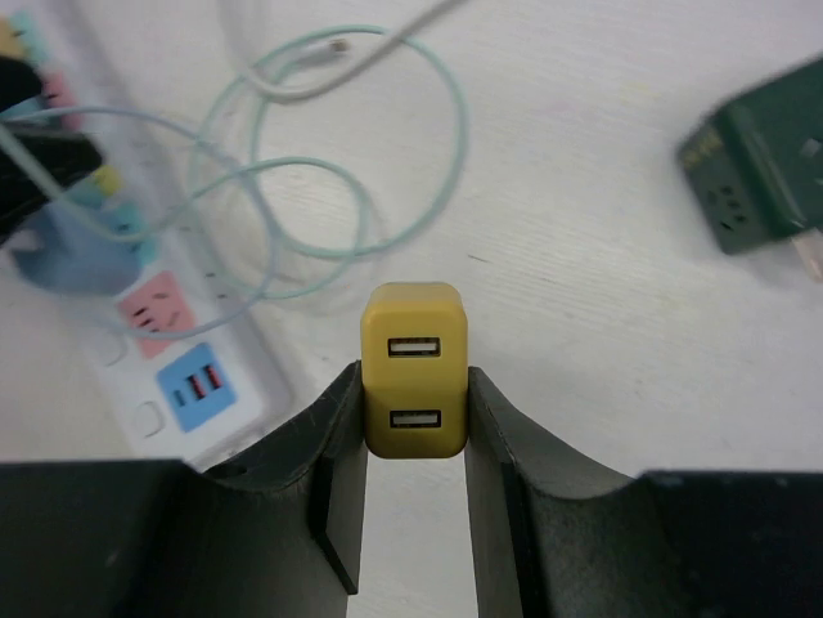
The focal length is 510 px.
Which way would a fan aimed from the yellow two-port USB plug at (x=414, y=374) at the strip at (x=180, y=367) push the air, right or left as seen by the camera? left
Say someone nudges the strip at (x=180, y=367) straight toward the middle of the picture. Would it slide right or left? right
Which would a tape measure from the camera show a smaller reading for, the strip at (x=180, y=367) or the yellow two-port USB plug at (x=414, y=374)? the yellow two-port USB plug
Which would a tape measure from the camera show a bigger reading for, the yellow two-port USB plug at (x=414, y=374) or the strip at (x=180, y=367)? the strip
